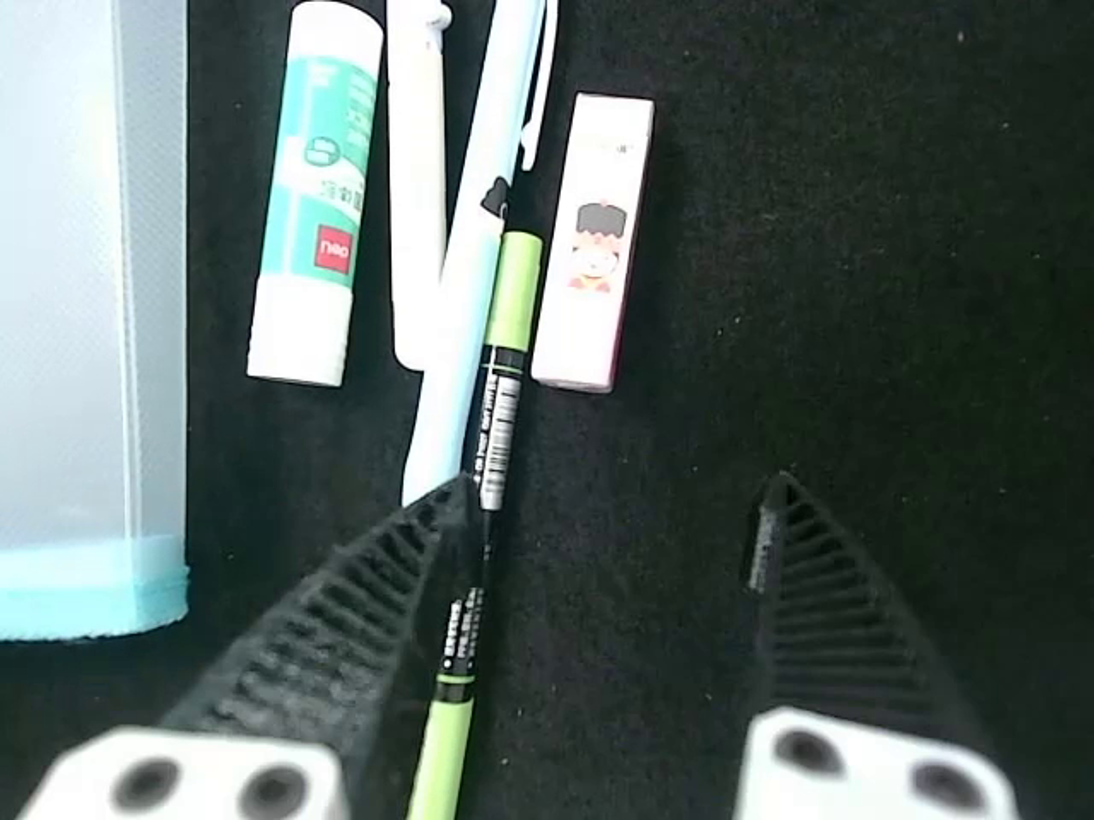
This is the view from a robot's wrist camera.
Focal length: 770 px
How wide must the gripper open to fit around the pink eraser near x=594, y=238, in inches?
0.6 in
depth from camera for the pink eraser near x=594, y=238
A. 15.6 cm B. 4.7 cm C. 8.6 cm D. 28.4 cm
A
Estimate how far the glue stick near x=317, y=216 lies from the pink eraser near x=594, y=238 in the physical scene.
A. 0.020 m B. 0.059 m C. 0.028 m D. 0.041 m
B
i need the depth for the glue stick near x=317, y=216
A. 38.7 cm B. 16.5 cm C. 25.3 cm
B
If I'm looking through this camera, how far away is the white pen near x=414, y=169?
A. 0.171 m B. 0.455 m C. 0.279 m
A
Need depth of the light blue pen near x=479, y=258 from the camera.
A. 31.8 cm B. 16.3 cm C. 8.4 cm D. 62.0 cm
B
